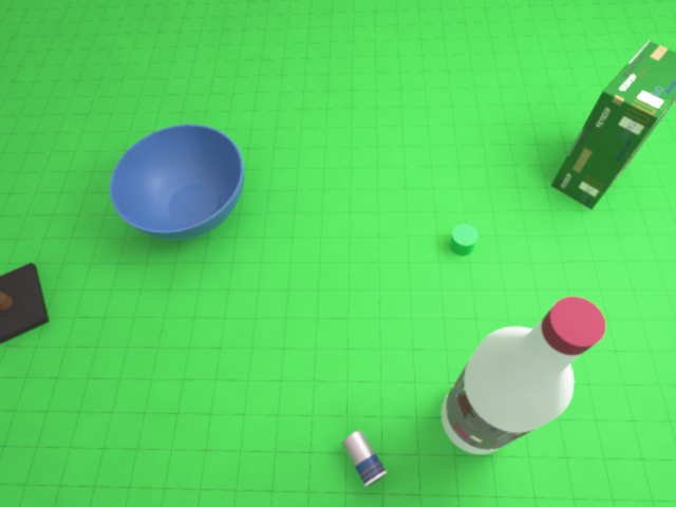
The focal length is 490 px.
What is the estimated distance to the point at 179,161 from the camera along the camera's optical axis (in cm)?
70.8

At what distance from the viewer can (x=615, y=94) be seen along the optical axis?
1.726 feet

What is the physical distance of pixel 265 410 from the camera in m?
0.559

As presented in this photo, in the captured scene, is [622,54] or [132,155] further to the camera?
[622,54]

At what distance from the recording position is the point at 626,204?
66.1 centimetres

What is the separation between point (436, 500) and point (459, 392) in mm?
151

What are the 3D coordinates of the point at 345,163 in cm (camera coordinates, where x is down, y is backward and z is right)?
(-13.2, -72.0, 1.2)

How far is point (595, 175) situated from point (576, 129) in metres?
0.143

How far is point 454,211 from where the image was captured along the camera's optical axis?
26.39 inches

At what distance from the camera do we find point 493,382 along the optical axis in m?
0.359

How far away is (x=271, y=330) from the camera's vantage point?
1.983ft

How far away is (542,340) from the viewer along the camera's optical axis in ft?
0.974

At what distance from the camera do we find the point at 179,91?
0.809m

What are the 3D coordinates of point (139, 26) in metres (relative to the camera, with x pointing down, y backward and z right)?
(-0.410, -0.893, -0.358)

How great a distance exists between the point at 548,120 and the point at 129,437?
70.6 cm

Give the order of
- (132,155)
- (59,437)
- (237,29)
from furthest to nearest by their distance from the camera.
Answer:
1. (237,29)
2. (132,155)
3. (59,437)

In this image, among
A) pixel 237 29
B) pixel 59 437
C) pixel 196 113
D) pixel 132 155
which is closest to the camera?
pixel 59 437

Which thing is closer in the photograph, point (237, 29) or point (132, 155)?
point (132, 155)

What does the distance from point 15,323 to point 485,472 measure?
58.0 cm

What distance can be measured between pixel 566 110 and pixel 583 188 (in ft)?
0.551

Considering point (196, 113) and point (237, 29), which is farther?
point (237, 29)

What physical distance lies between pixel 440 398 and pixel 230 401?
9.41 inches

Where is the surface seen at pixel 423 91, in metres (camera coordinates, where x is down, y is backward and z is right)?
(-0.256, -0.779, 0.134)
